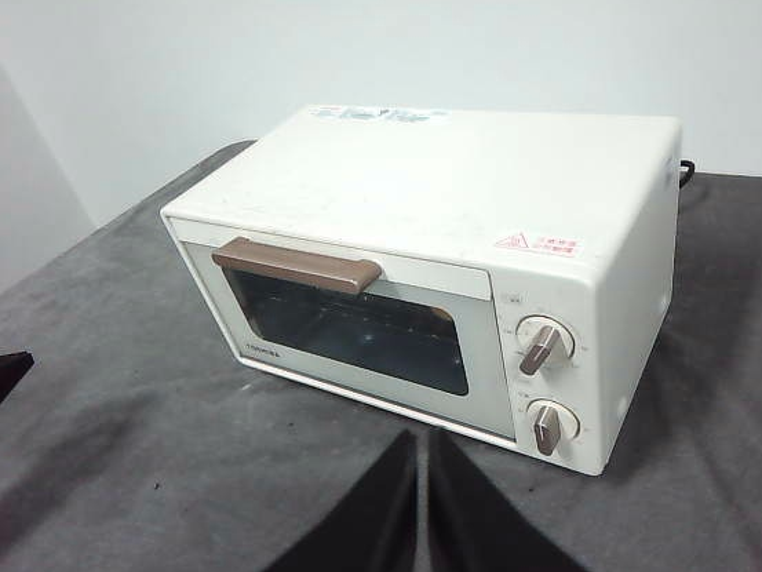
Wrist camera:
Set the gripper width for the oven: how wide is it?
A. 56 mm
B. 270 mm
C. 123 mm
Answer: B. 270 mm
Distance of the oven from the lens?
A. 395 mm
B. 1065 mm
C. 1747 mm
D. 649 mm
Answer: A. 395 mm
Figure out the length of the oven.
A. 1418 mm
B. 2610 mm
C. 419 mm
D. 770 mm
Answer: C. 419 mm
